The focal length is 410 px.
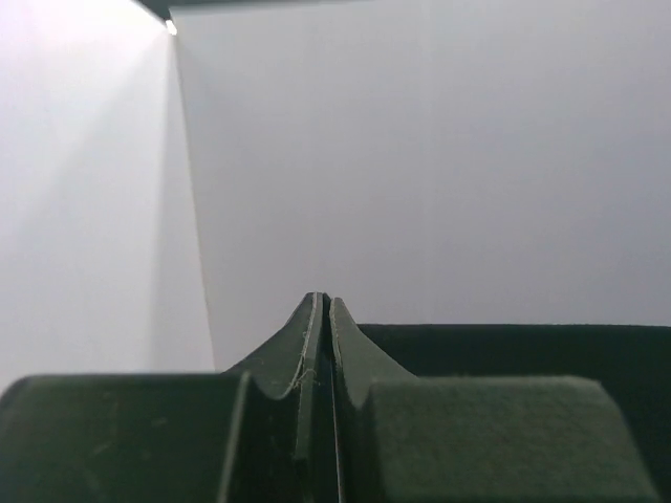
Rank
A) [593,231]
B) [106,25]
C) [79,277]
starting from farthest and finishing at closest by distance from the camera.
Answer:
[593,231] > [106,25] > [79,277]

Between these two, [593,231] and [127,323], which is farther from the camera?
[593,231]

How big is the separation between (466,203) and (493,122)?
0.425 feet

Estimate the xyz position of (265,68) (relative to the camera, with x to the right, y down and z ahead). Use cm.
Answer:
(-9.6, -29.2, 64.0)

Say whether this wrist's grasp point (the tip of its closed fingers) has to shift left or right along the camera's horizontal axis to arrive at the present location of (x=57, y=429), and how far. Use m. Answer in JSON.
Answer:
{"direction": "left", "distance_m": 0.019}

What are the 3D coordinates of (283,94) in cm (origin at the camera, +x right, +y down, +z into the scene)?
(-6.9, -25.3, 64.6)

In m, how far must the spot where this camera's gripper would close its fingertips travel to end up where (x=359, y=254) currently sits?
0.542

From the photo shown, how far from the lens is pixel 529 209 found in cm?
64.7

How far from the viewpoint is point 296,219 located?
686mm

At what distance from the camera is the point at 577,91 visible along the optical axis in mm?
607

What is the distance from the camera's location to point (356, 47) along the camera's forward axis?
0.622m

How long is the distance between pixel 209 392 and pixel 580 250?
74.7 centimetres

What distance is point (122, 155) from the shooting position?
0.497 m

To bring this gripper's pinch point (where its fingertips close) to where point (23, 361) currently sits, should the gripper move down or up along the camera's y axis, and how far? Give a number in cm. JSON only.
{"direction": "down", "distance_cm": 7.4}

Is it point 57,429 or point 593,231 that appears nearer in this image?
point 57,429

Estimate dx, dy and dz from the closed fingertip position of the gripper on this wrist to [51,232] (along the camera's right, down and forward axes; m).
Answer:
(-0.260, -0.040, 0.236)

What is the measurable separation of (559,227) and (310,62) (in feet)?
1.541

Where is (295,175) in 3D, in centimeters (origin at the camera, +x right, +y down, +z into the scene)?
(-5.2, -13.0, 67.1)

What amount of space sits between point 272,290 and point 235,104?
314 millimetres

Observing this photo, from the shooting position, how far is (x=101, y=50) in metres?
0.459

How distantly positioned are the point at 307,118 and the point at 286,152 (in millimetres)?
62

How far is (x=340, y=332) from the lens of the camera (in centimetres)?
10.4

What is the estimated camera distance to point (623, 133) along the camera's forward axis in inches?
24.09

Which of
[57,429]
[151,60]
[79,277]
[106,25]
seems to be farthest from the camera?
[151,60]

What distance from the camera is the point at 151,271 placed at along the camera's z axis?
0.558m

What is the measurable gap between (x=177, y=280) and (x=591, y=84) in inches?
27.17

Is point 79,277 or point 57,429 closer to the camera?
point 57,429
